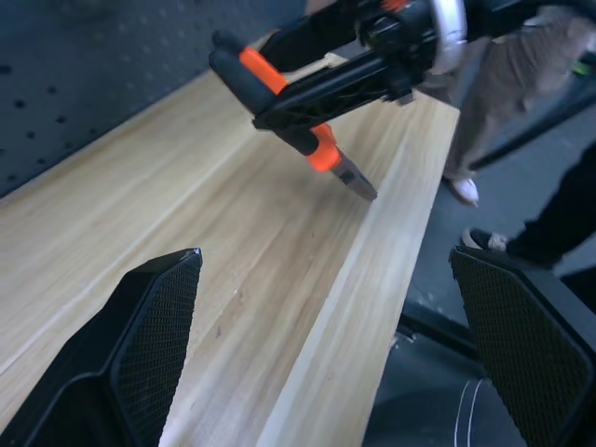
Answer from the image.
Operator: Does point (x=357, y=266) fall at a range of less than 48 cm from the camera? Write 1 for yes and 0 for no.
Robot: 1
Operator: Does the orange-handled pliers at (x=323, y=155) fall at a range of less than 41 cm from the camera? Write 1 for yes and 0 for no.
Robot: 1
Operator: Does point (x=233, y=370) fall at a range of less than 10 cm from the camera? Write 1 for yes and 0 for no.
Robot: 0
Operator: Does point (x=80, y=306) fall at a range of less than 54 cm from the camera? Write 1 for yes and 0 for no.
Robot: 1
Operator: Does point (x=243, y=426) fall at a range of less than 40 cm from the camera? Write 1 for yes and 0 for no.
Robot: 1
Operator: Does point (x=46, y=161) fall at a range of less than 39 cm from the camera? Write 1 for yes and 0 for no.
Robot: 1
